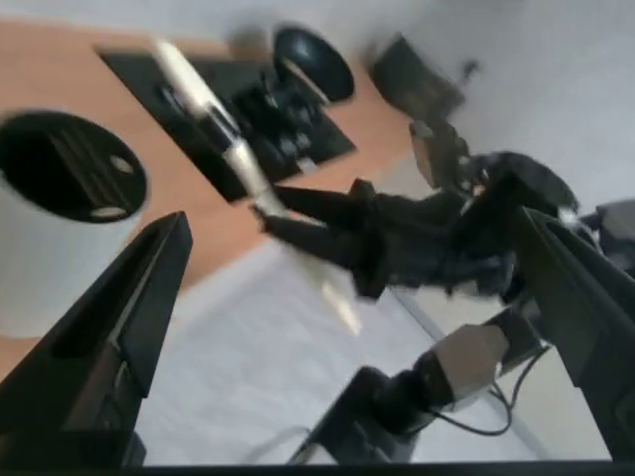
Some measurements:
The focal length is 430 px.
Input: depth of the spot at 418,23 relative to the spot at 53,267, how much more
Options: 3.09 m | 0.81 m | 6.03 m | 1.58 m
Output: 1.58 m
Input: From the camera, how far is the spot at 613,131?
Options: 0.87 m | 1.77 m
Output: 1.77 m
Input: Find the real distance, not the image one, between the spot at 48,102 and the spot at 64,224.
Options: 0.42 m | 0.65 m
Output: 0.42 m
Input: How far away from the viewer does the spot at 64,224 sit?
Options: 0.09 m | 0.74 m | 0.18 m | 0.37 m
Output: 0.37 m
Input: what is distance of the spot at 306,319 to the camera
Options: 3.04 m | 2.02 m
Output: 2.02 m
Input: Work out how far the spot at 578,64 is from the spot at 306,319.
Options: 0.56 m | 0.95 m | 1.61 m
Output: 1.61 m
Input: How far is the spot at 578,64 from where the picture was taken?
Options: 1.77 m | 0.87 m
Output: 1.77 m
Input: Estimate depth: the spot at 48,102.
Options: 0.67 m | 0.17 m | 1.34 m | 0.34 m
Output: 0.67 m
